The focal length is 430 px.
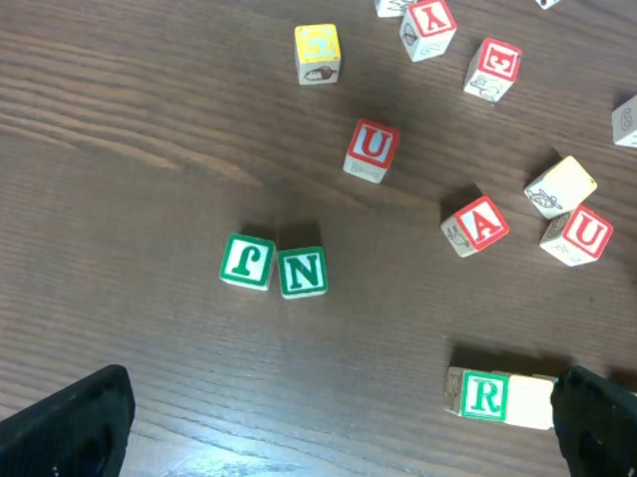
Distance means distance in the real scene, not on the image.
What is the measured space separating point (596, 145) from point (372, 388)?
26.2cm

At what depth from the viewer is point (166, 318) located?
0.295 meters

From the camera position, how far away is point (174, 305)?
0.297m

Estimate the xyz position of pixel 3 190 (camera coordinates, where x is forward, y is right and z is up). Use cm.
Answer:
(30.8, -21.9, 3.4)

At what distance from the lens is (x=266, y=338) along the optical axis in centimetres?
29.5

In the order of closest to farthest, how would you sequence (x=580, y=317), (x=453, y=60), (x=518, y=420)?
(x=518, y=420), (x=580, y=317), (x=453, y=60)

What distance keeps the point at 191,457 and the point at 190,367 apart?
0.056m

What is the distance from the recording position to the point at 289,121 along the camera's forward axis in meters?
0.328

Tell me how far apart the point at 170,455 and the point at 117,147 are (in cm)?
21.5

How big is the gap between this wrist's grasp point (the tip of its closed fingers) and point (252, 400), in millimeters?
211

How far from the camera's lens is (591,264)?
31.5cm

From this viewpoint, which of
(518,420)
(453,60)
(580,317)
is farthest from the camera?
(453,60)

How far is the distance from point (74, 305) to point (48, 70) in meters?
0.177

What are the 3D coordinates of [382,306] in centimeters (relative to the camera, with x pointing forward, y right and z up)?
(30.2, 4.6, -4.8)

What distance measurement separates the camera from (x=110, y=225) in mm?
306

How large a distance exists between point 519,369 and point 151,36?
1.215 ft

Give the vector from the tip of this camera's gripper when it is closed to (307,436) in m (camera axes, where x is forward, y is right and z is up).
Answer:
(0.189, -0.011, -0.097)

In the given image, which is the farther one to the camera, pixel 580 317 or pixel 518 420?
pixel 580 317

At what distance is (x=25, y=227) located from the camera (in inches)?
11.95

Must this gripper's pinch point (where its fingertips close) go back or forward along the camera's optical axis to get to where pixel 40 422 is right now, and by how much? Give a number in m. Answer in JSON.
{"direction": "back", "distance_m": 0.021}

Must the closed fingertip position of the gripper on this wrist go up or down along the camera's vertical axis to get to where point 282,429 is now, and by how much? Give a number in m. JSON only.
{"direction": "down", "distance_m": 0.092}

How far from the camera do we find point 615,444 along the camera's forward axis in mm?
69

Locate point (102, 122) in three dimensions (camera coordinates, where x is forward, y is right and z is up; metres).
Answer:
(0.321, -0.157, 0.085)

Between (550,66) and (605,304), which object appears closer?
(605,304)

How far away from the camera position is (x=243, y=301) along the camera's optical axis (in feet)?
0.982

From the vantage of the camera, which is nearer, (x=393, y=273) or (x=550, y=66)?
(x=393, y=273)

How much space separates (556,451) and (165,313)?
285mm
